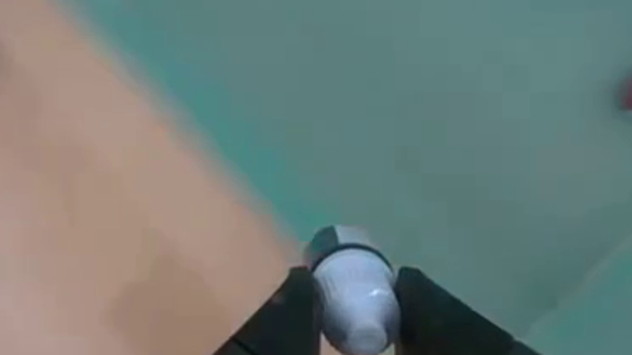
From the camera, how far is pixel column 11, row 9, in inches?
10.2

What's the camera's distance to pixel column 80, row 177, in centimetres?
24.8

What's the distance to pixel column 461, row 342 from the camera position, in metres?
0.069

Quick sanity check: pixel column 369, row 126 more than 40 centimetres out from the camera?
no

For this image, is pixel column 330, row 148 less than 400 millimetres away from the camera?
yes

